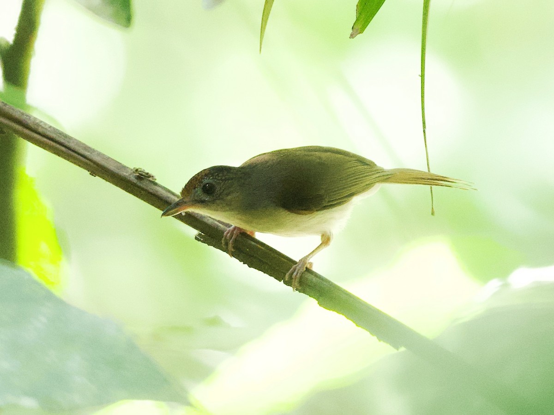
**Question:** Check the length of the bird at pixel 292,194. Measure in mm. Leave out the unit.
**Answer:** 140

**Question:** How far is the bird at pixel 292,194 from me, looking through this camera? Measure in mm. Leave out the unit.
**Answer:** 334

